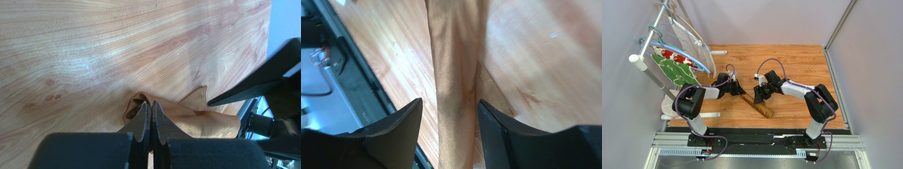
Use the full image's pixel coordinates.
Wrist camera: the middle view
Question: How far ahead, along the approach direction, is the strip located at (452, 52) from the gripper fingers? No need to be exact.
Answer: 50 millimeters

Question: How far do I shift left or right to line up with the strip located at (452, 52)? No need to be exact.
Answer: right 4 millimeters

